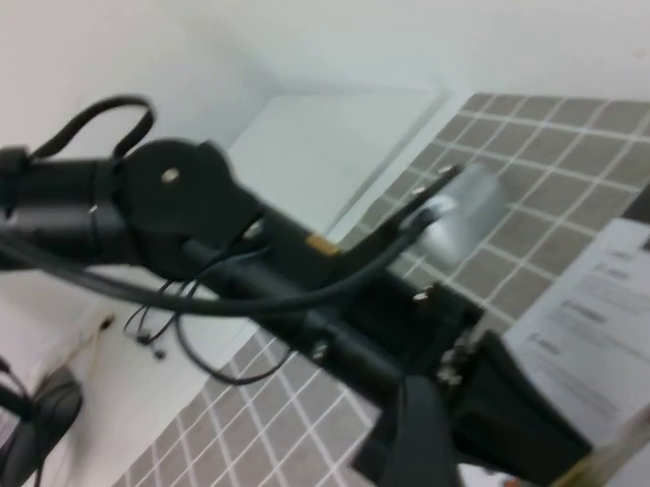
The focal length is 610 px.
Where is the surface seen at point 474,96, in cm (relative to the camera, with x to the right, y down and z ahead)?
(14.9, -15.8, 61.0)

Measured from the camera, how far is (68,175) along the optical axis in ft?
0.969

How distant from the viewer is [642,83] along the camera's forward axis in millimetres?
434

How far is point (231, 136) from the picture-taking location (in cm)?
112.4

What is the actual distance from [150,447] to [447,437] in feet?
1.966

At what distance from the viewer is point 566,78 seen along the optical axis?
0.490 m

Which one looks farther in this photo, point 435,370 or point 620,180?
point 620,180

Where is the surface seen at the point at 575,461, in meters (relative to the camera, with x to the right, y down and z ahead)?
(0.113, 0.092, 0.279)

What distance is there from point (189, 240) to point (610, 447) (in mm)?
226

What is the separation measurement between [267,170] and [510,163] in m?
0.471

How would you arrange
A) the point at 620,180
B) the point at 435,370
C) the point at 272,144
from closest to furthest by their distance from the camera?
the point at 435,370 → the point at 620,180 → the point at 272,144

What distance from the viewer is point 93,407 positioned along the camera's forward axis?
824mm

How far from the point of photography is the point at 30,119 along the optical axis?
3.293 ft

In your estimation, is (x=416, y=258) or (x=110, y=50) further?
(x=110, y=50)

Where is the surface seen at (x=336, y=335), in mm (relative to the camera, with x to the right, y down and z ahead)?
(6, 34, 269)

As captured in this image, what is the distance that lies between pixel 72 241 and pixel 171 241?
0.049 meters

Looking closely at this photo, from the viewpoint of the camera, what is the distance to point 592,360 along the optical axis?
0.339 meters

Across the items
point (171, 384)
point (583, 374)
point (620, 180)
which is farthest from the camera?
point (171, 384)

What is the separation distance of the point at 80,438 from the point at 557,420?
0.672 metres

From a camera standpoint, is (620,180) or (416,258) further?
(416,258)

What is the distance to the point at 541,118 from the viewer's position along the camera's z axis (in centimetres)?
51.1

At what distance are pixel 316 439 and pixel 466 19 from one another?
36.2 cm

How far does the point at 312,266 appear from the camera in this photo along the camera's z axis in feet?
0.910
